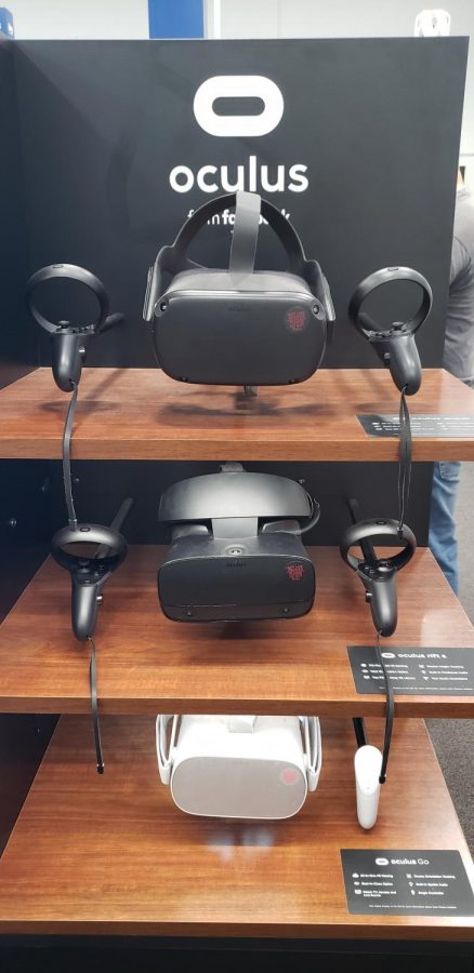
Distance of point 24,666 from camera < 200 cm?

Yes

More than 60 cm between the camera and the black vr headset at pixel 238,305?

Yes

Camera-to-black cable at pixel 387,712 range in cm? Answer in a sentence.

Looking through the camera, the black cable at pixel 387,712 is about 111 cm away.

Which is farther out, point 79,725 or the white remote control? Answer in a sentence.

Between point 79,725 and the white remote control, the object deeper in the scene is point 79,725.

distance from the white remote control at pixel 367,784 to the white vr headset at pixel 238,764 in cm? Answer in a sentence.

The real-world distance between the white remote control at pixel 367,784 and the white vr headset at pixel 238,764 is approximately 16 cm.

Checking: how far is point 280,84 from the black vr headset at pixel 238,305 in cm? Answer in a sentence.

The direct distance between point 280,84 and the black vr headset at pixel 238,305 works out to 36 cm.

camera to the white vr headset at pixel 238,764 distance pls
I need it in cm. Answer in a sentence.

The camera depth at the white vr headset at pixel 238,764 is 124 cm.

Estimate the camera's range to point 60,790. I need it in cm. Answer in a sentence.

Looking through the camera, point 60,790 is about 140 cm away.

